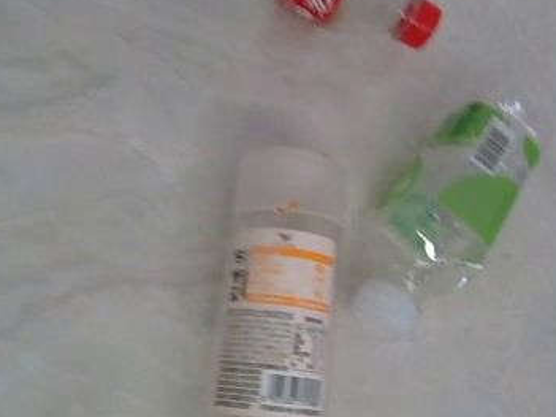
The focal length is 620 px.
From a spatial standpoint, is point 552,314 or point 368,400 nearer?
point 368,400

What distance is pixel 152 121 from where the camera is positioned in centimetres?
35.0

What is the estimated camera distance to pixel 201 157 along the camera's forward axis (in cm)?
35.2

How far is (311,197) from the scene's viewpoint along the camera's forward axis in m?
0.305

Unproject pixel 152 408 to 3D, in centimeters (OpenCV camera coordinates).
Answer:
(-6.1, 9.7, 31.1)

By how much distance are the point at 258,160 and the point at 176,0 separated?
0.129 m

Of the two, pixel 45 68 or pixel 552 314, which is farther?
pixel 552 314

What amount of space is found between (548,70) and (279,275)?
284mm

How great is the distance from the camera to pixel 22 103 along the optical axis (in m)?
0.332

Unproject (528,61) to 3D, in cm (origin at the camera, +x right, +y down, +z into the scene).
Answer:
(18.2, -10.7, 44.1)

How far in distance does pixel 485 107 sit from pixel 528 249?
105 mm

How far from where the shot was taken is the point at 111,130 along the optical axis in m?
0.342

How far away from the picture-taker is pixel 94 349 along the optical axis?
31.1cm

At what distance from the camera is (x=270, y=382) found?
0.274 metres

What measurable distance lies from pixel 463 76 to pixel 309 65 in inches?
4.42

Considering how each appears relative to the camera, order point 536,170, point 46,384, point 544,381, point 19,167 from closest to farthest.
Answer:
point 46,384, point 19,167, point 544,381, point 536,170

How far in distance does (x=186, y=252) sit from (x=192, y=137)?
6.7 centimetres

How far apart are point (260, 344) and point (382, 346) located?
10.0cm

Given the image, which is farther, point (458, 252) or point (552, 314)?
point (552, 314)

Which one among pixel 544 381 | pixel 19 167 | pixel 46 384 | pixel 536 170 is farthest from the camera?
pixel 536 170

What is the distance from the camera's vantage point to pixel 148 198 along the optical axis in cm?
33.7

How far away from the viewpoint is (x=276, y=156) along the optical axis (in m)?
0.313

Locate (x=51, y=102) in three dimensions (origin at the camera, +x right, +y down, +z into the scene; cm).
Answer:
(-12.3, -5.8, 33.6)
